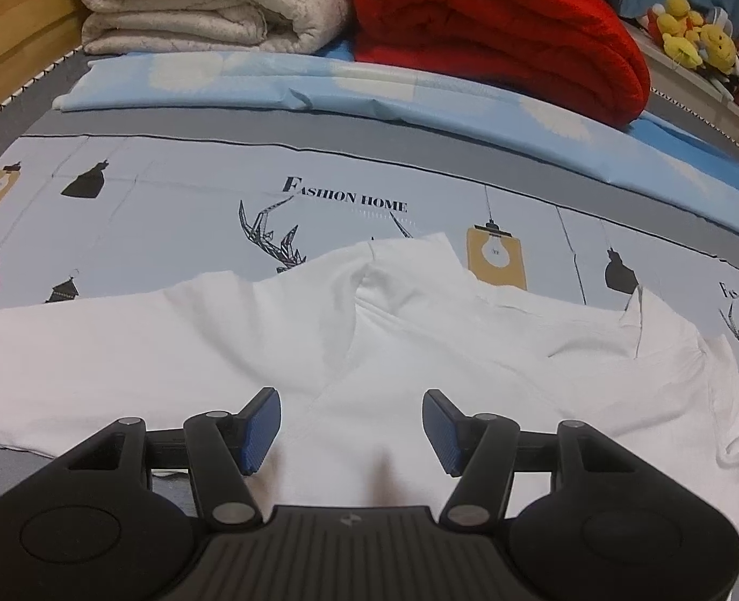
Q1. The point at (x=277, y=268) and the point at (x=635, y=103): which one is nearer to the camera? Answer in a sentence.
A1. Looking at the point at (x=277, y=268) and the point at (x=635, y=103), the camera sits closer to the point at (x=277, y=268).

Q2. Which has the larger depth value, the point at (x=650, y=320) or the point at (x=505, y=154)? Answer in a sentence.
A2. Of the two, the point at (x=650, y=320) and the point at (x=505, y=154), the farther is the point at (x=505, y=154).

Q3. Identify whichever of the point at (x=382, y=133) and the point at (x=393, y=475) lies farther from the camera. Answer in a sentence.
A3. Out of the point at (x=382, y=133) and the point at (x=393, y=475), the one further from the camera is the point at (x=382, y=133).

